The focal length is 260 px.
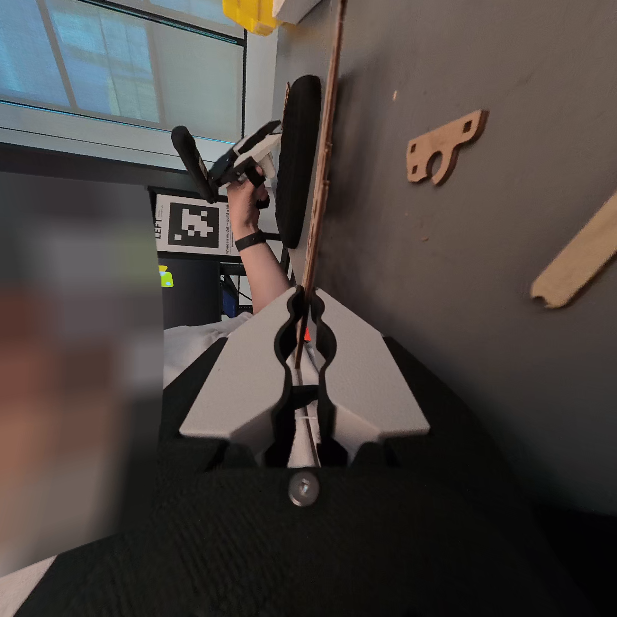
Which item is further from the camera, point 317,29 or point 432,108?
point 317,29

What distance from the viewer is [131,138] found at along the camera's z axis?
232.5 centimetres

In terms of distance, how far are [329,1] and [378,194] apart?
22.3 centimetres

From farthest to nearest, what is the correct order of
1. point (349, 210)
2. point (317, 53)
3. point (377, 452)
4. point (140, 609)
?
point (317, 53), point (349, 210), point (377, 452), point (140, 609)

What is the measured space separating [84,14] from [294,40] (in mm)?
2786

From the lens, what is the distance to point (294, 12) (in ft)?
0.980

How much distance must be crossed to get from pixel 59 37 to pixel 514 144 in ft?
10.794

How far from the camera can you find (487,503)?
0.051m

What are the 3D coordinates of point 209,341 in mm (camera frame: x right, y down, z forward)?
(-139, 46, 363)

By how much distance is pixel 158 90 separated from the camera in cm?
220.7

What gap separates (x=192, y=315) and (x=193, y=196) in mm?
1222

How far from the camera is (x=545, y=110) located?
0.068 metres

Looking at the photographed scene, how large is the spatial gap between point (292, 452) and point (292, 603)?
208mm

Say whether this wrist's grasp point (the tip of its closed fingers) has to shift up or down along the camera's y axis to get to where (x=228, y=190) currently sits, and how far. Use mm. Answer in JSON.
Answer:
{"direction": "up", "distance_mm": 218}

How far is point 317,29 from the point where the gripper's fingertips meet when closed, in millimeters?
300

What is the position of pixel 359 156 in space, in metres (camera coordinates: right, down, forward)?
(0.034, -0.101, 0.172)

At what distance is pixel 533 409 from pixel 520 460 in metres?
0.016

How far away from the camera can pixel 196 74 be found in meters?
2.174

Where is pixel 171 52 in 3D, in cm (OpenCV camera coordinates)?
(-109.4, -204.1, 206.7)

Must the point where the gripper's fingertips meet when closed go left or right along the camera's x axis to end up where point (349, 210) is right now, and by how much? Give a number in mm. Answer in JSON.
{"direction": "right", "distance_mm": 31}

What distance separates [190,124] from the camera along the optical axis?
2.397 metres

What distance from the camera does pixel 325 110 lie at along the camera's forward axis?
0.158 metres

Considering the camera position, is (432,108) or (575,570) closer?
(575,570)

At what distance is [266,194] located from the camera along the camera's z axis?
0.527 metres

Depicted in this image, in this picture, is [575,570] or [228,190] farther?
[228,190]

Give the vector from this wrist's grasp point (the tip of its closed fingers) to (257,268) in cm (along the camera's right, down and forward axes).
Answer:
(-10.2, -6.7, 36.9)

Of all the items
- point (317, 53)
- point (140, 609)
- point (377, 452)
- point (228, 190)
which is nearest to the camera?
point (140, 609)
